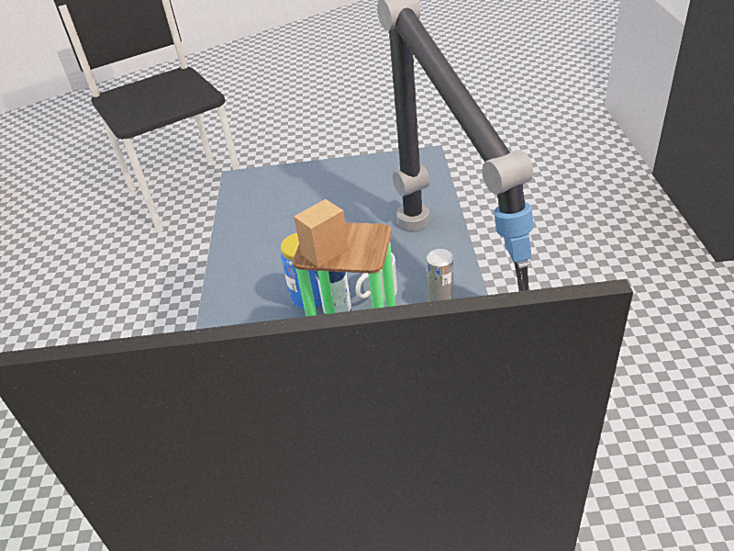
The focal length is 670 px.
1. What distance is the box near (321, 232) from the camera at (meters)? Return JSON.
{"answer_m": 1.10}
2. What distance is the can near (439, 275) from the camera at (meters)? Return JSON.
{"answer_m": 1.34}
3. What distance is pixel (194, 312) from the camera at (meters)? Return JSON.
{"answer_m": 2.39}
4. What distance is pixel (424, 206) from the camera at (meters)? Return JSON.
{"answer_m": 1.64}
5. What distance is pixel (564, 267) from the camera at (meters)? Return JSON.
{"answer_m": 2.39}
